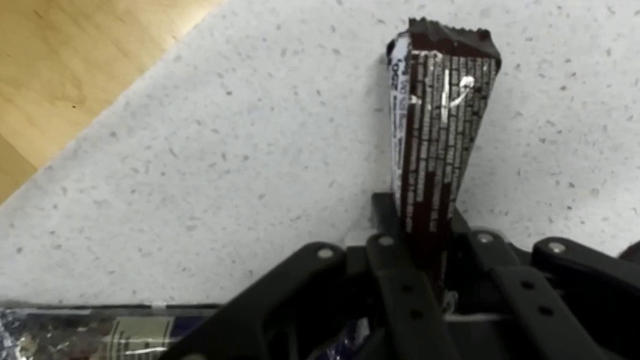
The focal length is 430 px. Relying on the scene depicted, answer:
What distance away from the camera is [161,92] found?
159 millimetres

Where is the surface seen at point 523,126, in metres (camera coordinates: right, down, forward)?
(0.077, -0.020, 0.160)

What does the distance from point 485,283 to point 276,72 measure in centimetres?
9.9

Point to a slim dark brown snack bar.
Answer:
(444, 116)

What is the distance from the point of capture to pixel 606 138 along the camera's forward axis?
16.1 cm

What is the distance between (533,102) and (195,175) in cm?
13.1

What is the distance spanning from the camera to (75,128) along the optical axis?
0.321 meters

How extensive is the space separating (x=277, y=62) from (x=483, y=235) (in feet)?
0.301

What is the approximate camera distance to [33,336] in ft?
0.576

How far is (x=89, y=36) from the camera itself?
301 millimetres

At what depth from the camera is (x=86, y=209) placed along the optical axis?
0.569 feet

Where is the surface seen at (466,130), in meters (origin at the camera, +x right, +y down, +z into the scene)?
(0.043, -0.015, 0.125)

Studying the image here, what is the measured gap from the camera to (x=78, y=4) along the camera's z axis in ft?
0.965

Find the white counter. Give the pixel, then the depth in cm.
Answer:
(282, 122), 16.1 cm

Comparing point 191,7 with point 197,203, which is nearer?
point 197,203

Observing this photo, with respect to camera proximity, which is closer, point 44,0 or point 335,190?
point 335,190

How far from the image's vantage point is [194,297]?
185mm

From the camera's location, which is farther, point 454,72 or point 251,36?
point 251,36

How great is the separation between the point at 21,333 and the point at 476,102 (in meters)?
0.192
